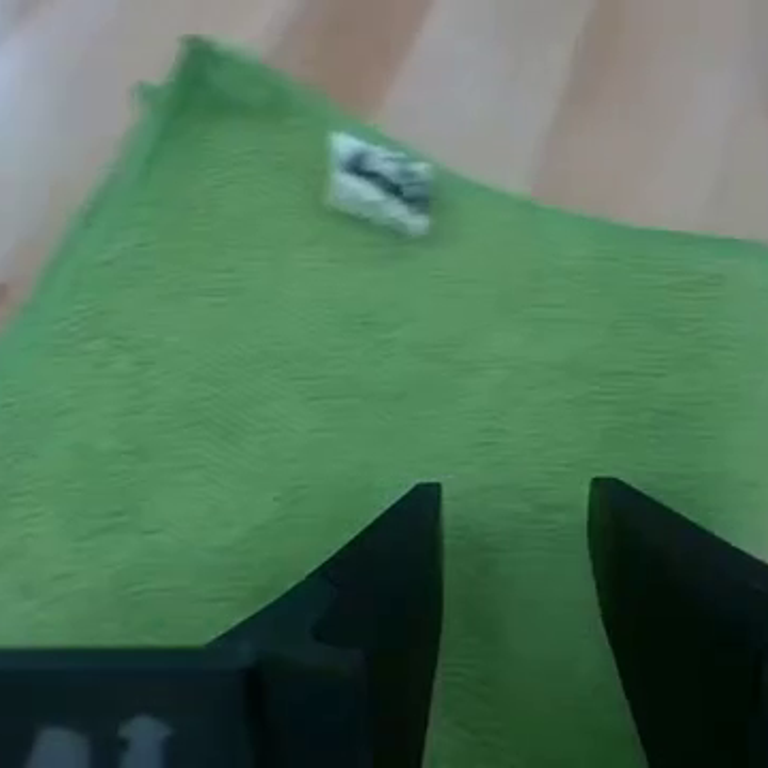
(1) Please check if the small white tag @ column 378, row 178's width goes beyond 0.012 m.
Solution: Yes
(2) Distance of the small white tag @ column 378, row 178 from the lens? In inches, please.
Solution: 6.1 in, roughly.
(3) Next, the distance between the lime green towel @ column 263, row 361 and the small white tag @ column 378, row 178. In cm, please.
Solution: About 4.9 cm.
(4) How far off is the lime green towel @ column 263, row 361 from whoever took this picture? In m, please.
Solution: Approximately 0.142 m.
